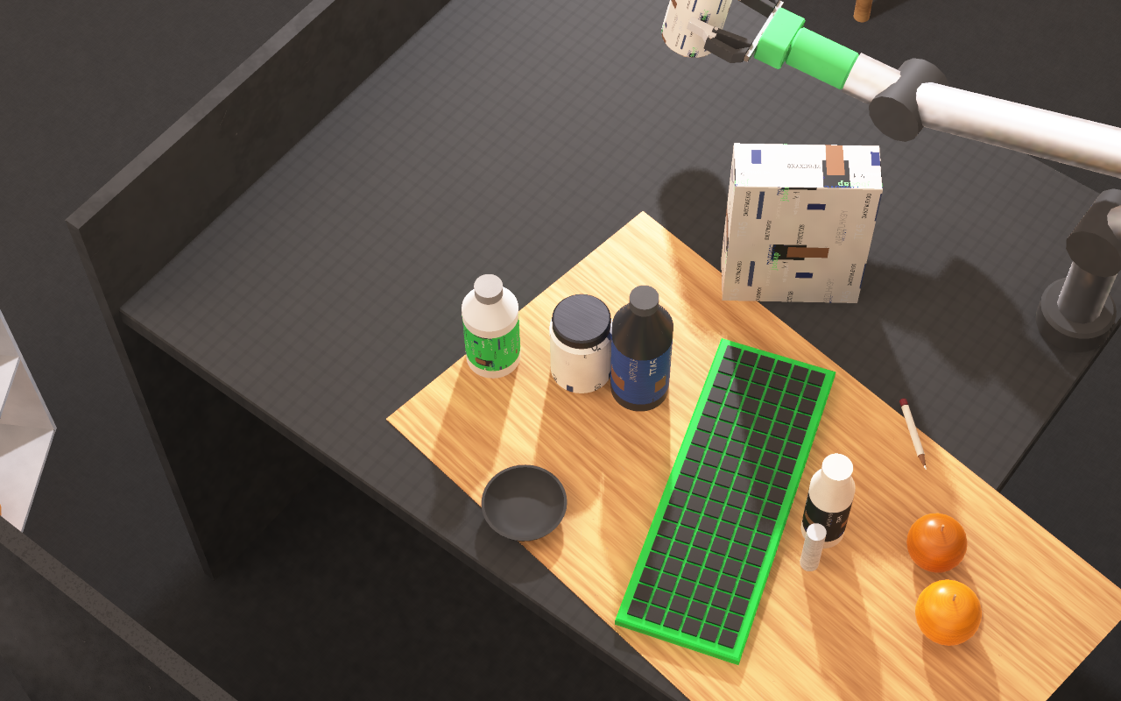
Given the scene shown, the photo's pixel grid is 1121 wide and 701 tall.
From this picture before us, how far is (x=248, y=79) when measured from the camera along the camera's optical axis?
203.1cm

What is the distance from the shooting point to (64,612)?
5.817 ft

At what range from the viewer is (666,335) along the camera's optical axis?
1882mm

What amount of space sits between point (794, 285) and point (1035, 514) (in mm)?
844

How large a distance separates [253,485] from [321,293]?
58.8 centimetres

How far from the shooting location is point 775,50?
6.565 ft

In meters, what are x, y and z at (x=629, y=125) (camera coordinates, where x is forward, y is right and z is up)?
(2.196, 0.082, 0.269)

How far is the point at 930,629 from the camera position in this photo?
5.893ft

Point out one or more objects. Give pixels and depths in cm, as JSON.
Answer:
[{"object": "box", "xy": [800, 222], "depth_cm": 192.8}, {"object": "cylinder", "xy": [813, 547], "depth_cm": 182.8}]

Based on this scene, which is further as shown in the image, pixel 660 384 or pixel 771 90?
pixel 771 90

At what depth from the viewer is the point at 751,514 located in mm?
1891

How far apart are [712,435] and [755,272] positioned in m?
0.193

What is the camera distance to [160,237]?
6.734 ft

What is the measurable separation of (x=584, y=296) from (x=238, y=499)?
82.5 cm

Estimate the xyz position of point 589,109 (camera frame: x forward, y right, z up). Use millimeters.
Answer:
(2209, 35, 290)

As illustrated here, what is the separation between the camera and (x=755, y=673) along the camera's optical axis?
1.814m

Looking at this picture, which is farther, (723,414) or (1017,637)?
(723,414)
